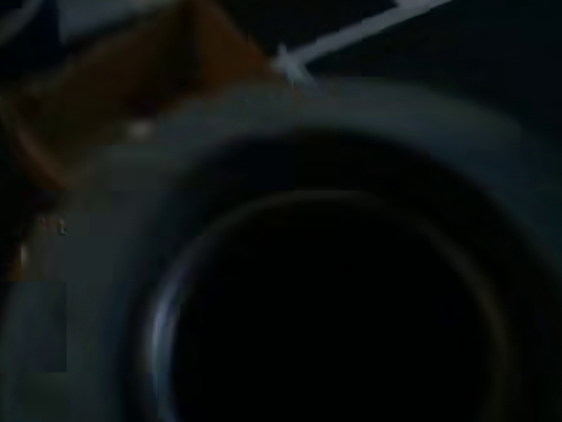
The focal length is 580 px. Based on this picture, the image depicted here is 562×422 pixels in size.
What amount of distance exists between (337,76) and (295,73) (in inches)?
2.87

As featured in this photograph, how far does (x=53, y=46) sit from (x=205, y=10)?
0.807 feet

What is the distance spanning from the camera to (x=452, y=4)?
44.71 inches

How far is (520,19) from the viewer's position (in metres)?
1.165

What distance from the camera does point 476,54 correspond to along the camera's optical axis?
1092 mm

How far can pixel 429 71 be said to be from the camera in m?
1.046

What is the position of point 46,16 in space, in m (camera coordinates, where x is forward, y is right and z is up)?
(0.759, -0.311, 0.257)

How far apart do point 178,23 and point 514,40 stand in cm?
68.5

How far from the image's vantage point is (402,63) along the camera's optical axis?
1.039m

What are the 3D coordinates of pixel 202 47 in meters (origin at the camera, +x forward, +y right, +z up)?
(0.807, -0.110, 0.225)

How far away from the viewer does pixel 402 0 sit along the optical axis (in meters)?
1.109

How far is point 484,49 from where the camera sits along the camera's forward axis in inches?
43.47

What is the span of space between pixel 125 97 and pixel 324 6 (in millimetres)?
430

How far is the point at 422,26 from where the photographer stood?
1.091 m

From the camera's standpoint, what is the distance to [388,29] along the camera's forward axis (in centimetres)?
106.7

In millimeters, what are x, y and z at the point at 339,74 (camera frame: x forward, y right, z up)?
(995, 98, 229)

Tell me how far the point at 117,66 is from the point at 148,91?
107 millimetres
